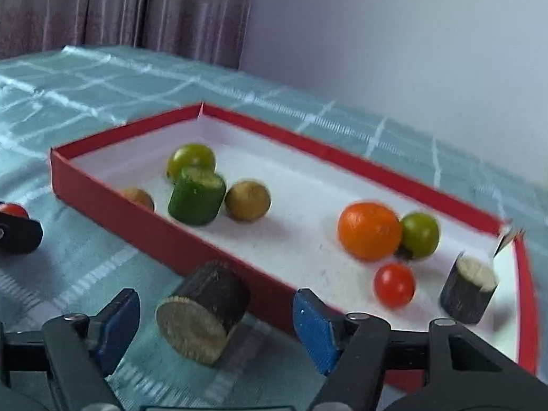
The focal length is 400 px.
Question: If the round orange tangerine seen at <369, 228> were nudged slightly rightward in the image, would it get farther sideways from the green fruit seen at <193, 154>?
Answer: Yes.

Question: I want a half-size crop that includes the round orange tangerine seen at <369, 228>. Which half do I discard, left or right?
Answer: Left.

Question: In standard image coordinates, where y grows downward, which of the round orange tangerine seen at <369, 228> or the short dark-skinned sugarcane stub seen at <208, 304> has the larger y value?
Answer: The short dark-skinned sugarcane stub.

